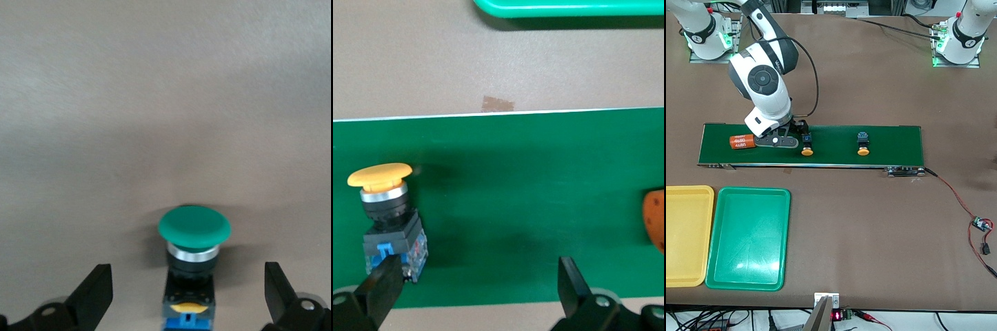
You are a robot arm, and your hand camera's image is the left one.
- Compute the lateral displacement of the green-capped button at <194, 238> from the center of the fingertips. Give it in millimetres.
- I need to move sideways to line up with the green-capped button at <194, 238>, and the move is 4 mm to the right.
- what depth is the green-capped button at <194, 238> at
Give it in millimetres.
- Measured from the camera, the green-capped button at <194, 238> is 134 mm away.
